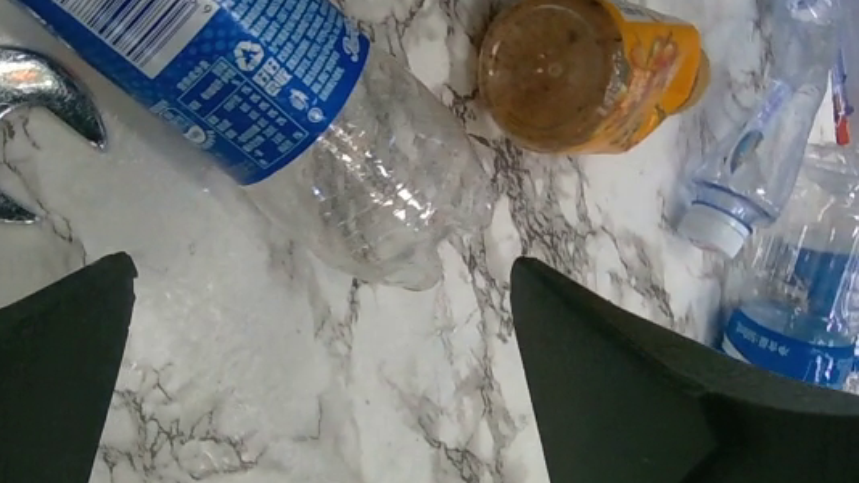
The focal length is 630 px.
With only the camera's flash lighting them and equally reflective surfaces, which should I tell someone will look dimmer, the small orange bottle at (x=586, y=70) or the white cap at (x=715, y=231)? the white cap
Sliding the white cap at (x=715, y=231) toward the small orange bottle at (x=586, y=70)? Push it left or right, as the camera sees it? left
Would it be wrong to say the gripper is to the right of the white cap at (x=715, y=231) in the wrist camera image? yes
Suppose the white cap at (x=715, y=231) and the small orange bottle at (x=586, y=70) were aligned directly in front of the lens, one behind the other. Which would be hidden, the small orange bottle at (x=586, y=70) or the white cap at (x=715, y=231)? the white cap
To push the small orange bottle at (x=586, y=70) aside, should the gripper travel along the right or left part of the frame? right
